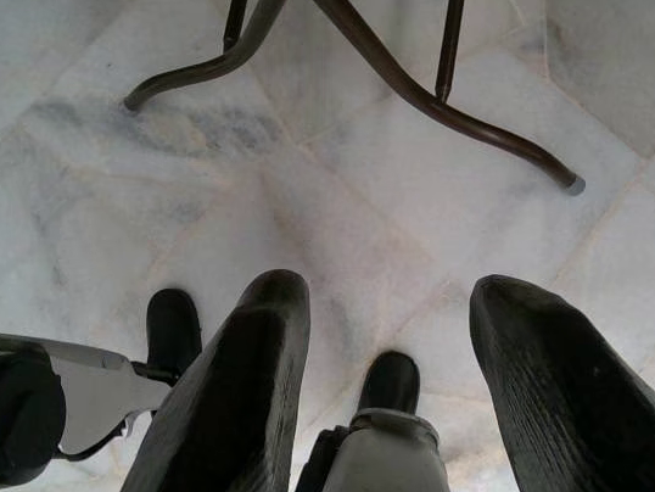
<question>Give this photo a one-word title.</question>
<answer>Underfoot</answer>
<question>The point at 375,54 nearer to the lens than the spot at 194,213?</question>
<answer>Yes</answer>
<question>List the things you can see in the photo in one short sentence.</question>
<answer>Curved brown metal legs, a pale marble-like surface, and black and grey gripper parts are in view.</answer>
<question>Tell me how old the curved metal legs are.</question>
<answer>Can't tell from the photo.</answer>
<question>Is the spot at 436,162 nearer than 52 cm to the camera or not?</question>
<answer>No</answer>
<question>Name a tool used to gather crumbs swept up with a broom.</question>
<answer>A dustpan</answer>
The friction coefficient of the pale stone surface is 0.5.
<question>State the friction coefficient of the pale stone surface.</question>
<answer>0.5</answer>
